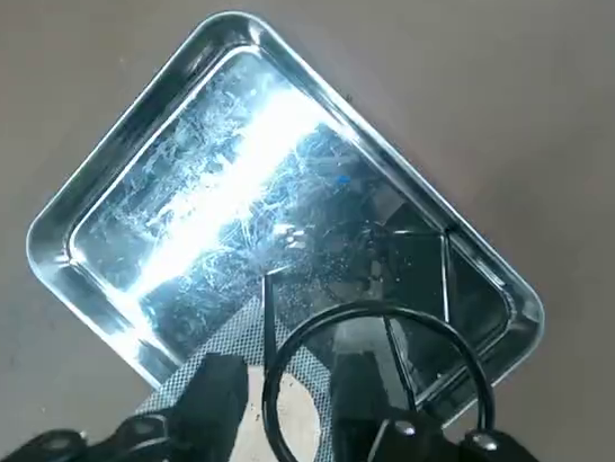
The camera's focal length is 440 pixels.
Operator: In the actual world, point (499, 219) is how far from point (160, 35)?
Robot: 23.1 centimeters
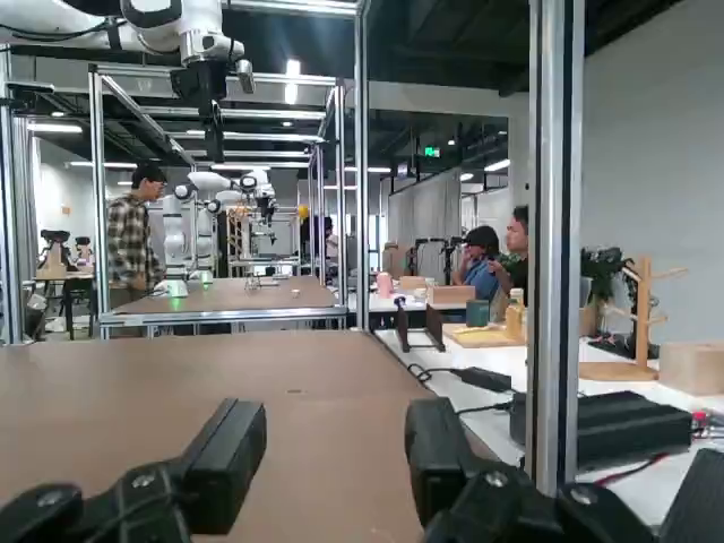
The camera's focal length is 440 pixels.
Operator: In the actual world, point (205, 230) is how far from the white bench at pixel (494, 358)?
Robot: 314.0 centimeters
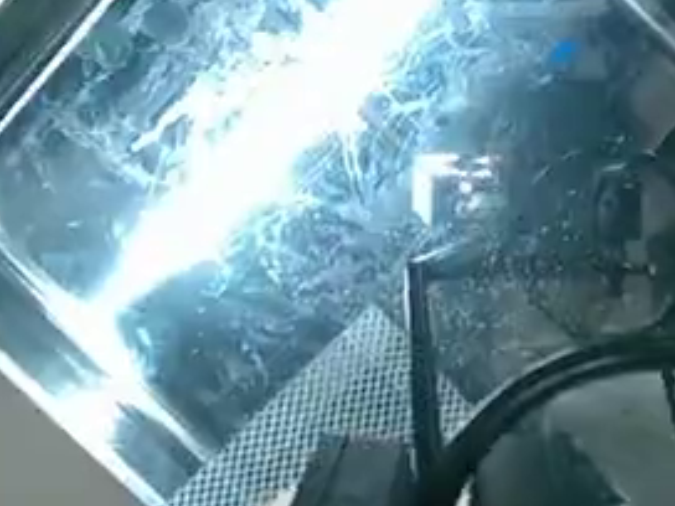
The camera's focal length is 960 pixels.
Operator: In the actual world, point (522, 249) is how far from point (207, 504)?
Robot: 11.3 centimeters
